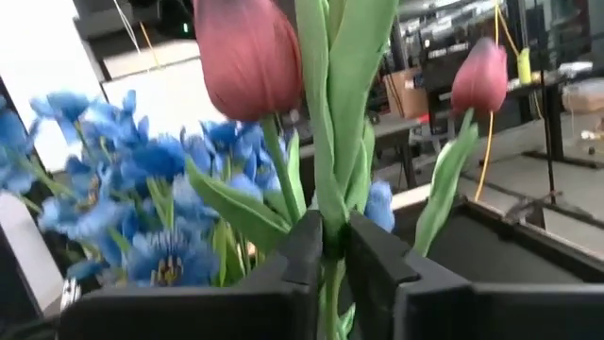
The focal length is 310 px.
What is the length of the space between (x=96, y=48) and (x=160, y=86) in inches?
33.46

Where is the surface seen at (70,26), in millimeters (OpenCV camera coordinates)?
(-2246, -1359, 2872)

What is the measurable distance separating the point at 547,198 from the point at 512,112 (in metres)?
1.697

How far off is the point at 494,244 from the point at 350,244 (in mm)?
496

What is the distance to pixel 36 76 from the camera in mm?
2720

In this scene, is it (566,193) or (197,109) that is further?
(197,109)

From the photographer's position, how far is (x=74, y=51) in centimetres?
289.3

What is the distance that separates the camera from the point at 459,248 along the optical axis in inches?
19.62

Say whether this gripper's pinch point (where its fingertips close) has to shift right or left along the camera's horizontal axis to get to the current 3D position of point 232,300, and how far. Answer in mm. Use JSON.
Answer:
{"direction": "left", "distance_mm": 19}

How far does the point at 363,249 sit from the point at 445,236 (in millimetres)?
530

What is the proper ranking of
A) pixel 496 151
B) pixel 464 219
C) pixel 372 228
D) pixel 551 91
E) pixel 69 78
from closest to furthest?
pixel 372 228 < pixel 464 219 < pixel 551 91 < pixel 69 78 < pixel 496 151

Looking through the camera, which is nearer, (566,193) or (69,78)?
(566,193)

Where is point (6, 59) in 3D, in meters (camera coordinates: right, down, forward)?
(-2.568, -0.942, 2.596)

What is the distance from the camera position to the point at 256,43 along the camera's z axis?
101 mm

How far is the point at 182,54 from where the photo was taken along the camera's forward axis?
296.2cm

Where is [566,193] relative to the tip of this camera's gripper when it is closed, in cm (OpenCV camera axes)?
(181.7, 14.0, 203.5)

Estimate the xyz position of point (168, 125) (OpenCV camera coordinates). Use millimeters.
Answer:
(-1310, -429, 2876)

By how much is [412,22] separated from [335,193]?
12.310ft

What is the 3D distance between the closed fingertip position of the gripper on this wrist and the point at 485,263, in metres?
0.434

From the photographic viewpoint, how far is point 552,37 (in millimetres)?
3511

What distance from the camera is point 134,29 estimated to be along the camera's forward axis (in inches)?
114.31

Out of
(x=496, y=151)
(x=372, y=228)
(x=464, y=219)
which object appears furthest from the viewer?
(x=496, y=151)

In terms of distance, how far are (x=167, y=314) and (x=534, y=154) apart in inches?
145.20

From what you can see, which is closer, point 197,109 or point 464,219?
point 464,219

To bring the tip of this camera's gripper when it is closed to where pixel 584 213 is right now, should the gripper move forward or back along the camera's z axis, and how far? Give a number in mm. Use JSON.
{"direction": "forward", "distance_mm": 1753}

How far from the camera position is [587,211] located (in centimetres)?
187.5

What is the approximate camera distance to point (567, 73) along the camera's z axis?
2.253m
